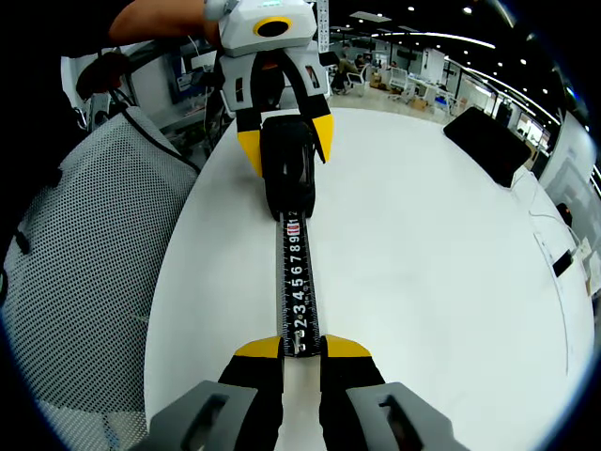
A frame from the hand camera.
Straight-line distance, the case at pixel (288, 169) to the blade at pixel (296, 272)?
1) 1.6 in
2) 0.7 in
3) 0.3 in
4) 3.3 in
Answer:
4) 3.3 in
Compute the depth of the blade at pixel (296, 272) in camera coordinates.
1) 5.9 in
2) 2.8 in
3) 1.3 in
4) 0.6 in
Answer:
1) 5.9 in
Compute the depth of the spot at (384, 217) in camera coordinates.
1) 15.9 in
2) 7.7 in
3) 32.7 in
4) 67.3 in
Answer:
2) 7.7 in
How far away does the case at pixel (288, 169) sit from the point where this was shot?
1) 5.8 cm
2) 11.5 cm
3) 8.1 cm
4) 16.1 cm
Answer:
4) 16.1 cm
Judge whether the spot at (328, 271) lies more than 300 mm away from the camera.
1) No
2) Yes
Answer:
1) No
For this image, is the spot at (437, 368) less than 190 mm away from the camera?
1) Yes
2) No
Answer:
1) Yes
